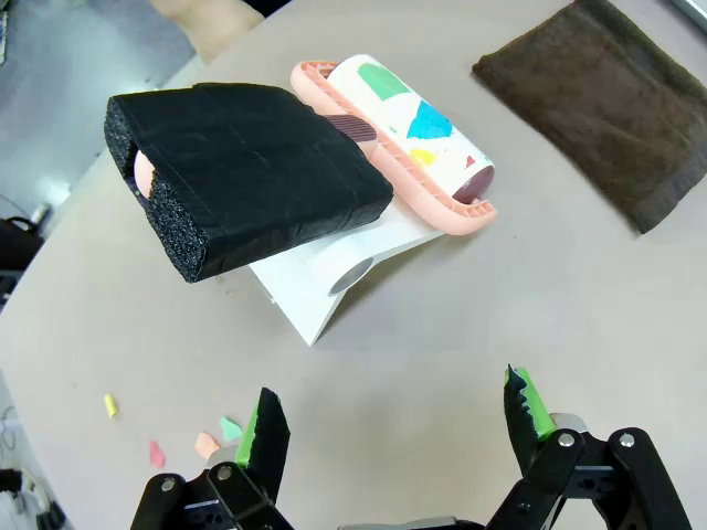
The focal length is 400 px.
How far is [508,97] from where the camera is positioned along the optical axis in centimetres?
23.4

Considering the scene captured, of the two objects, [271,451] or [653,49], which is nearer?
[271,451]

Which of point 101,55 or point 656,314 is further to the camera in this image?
point 101,55

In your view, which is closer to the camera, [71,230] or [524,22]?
[524,22]

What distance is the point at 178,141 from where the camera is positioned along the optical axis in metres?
0.109

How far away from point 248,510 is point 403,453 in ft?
0.550

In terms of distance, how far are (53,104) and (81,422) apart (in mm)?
1628

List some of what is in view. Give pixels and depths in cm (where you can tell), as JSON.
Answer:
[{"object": "scraps", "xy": [211, 443]}, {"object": "black foam handle", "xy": [249, 178], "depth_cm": 11.5}, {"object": "roller", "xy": [409, 116], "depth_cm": 18.0}]

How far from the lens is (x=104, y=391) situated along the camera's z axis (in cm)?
27.1

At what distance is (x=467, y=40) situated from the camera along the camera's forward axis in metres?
0.250

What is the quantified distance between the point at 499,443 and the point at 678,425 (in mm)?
134

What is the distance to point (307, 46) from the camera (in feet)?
0.891

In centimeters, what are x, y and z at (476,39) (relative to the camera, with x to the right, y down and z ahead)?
(8.6, -18.3, 25.0)

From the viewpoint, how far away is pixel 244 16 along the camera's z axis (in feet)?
1.097

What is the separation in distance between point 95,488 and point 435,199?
35.9cm

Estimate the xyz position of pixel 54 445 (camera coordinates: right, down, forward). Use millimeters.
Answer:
(-292, 153, 277)

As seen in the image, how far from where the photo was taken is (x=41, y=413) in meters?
0.283

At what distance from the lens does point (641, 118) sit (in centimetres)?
21.2
